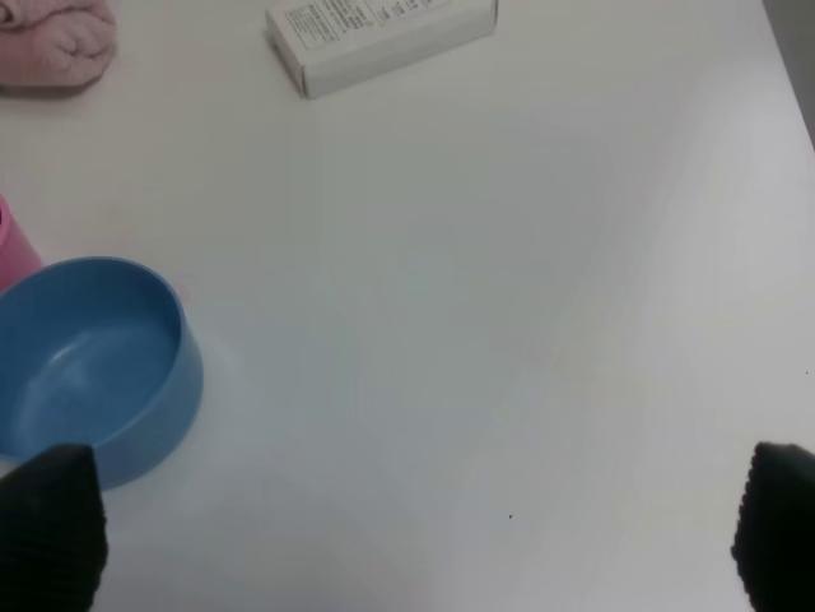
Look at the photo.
The distance from the fingertips to the blue bowl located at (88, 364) is 14.0 inches.
